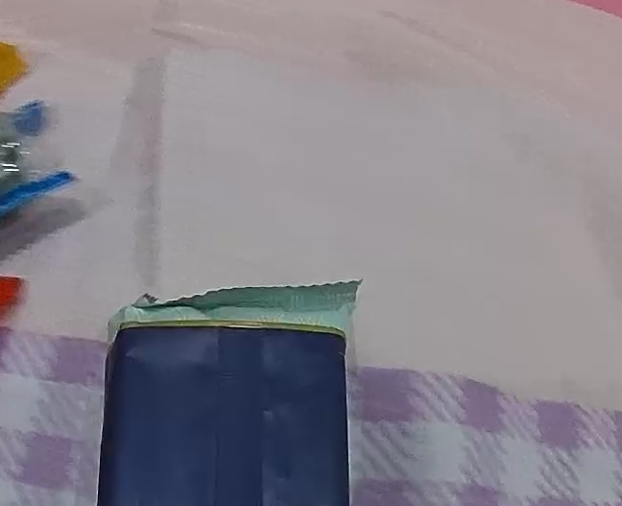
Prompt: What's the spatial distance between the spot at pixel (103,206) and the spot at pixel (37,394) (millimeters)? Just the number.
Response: 63

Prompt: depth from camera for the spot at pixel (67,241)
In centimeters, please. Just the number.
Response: 16.6

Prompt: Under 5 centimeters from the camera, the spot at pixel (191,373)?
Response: no

